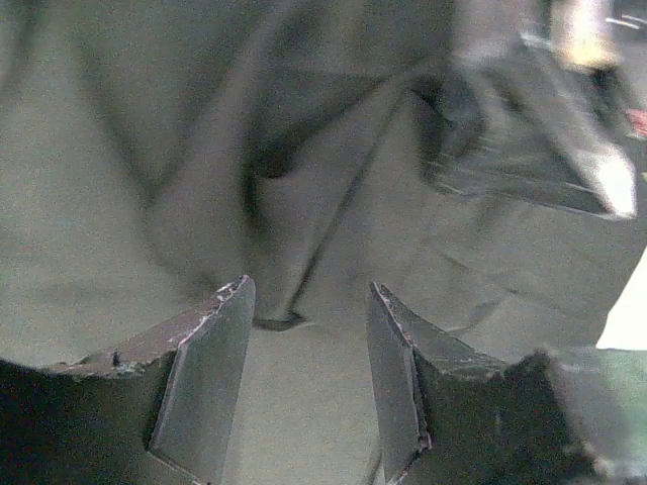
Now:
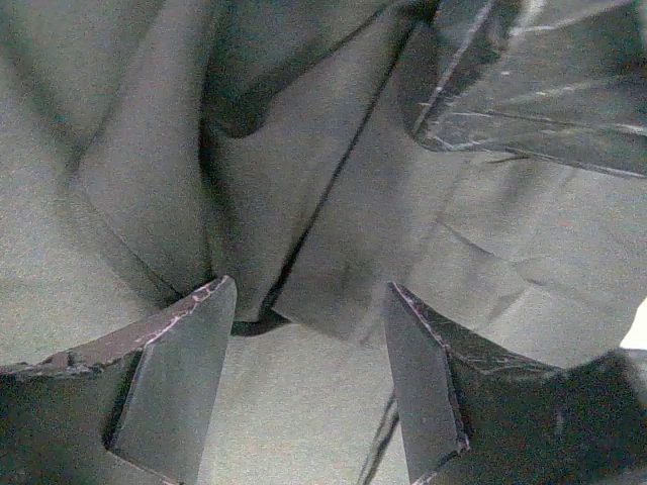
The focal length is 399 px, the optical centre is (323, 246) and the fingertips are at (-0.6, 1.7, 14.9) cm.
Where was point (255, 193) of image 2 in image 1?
[282, 220]
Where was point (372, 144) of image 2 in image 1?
[371, 181]
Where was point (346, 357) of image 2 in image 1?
[355, 352]
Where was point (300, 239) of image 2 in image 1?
[316, 255]
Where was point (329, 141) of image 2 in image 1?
[338, 179]
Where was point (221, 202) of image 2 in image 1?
[259, 227]
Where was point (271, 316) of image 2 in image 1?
[293, 316]
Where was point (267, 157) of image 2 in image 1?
[292, 191]
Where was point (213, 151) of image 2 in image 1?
[253, 189]
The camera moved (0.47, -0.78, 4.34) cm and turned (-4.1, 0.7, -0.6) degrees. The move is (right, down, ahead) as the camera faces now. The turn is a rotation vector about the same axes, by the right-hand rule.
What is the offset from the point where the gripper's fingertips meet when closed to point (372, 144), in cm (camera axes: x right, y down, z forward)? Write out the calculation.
In image 1: (371, 181)
Lens distortion: small
Without the rotation = (371, 181) rotated by (4.1, -0.7, 0.6) degrees = (368, 152)
Disparity in y = 152 - 144 = 8 px, too small to triangulate
Estimated depth ≈ 15.7 cm
Right of the camera = (x - centre x) × depth / focal length = (372 - 323) × 15.7 / 399 = 1.9 cm
Down from the camera = (y - centre y) × depth / focal length = (144 - 246) × 15.7 / 399 = -4.0 cm
Offset = (right, down, depth) - fingertips = (1.9, -4.0, 15.7) - (-0.6, 1.7, 14.9) = (2.5, -5.7, 0.8) cm
Would the fingertips close on that exact spot? no
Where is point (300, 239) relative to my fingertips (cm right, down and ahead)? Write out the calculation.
In image 1: (316, 255)
Lens distortion: small
Without the rotation = (316, 255) rotated by (4.1, -0.7, 0.6) degrees = (311, 226)
Disparity in y = 226 - 239 = -13 px
Pixels from centre = 226 - 246 = -20 px
Depth = (focal length × move down - pixels from centre × move ahead) / disparity = (399 × (-0.78) - (-20) × 4.34) / (-13) = (-311.22 - (-86.8)) / (-13) = -224.42 / (-13) = 17.3 cm
Right of the camera = (x - centre x) × depth / focal length = (300 - 323) × 17.3 / 399 = -1.0 cm
Down from the camera = (y - centre y) × depth / focal length = (239 - 246) × 17.3 / 399 = -0.3 cm
Offset = (right, down, depth) - fingertips = (-1.0, -0.3, 17.3) - (-0.6, 1.7, 14.9) = (-0.4, -2.0, 2.4) cm
Would the fingertips close on that exact spot? no
